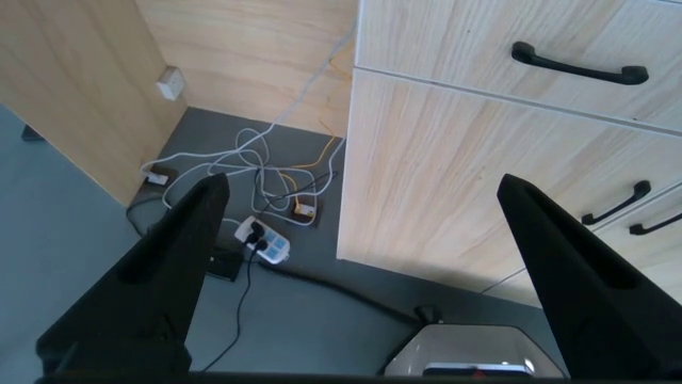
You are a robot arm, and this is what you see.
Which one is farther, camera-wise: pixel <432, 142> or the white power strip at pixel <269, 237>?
Probably the white power strip at pixel <269, 237>.
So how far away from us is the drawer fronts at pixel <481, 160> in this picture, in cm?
Depth: 52.0 centimeters.
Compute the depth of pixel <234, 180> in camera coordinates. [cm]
114.9 centimeters or so.
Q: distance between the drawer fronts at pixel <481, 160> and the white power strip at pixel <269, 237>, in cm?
I get 69.8 centimeters.
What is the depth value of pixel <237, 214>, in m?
Close to 1.092 meters.
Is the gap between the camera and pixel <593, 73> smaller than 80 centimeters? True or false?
true
